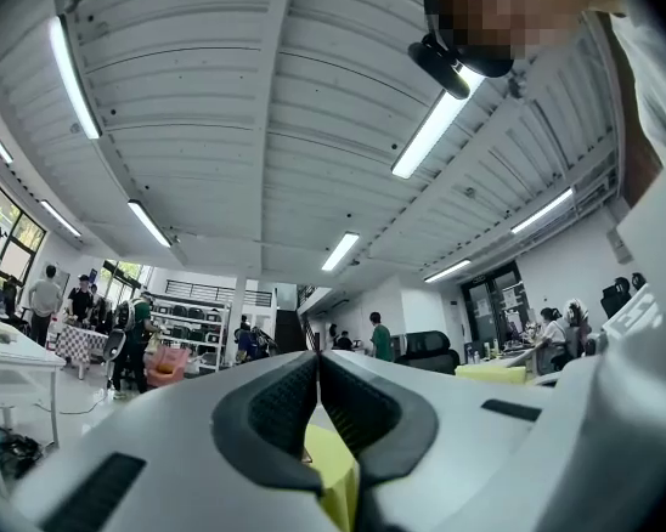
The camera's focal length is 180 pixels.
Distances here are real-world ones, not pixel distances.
The spot at pixel column 371, row 210 from the spot at pixel column 339, row 113, distance? Tell me briefly.
Roughly 1.4 m in a straight line.
What's the depth to the spot at pixel column 188, row 256? Tell me briefly.
Looks like 3.3 m.
What's the camera's distance to the spot at pixel column 339, row 113? Tell me briefly.
Approximately 1.3 m.
Looking at this photo, is the spot at pixel column 371, row 210 or the spot at pixel column 311, row 265 farther from where the picture was taken? Answer in a sentence.
My answer is the spot at pixel column 311, row 265.
Is the spot at pixel column 202, row 125 or the spot at pixel column 178, row 226 the nearer one? Tell me briefly.
The spot at pixel column 202, row 125.
distance from the spot at pixel column 178, row 226 to the spot at pixel column 379, row 247? Tell me briefly.
Somewhere around 3.4 m.
how far away is the spot at pixel column 379, row 247 from the camera in this shot
Tell me briefly.
Somewhere near 3.0 m.
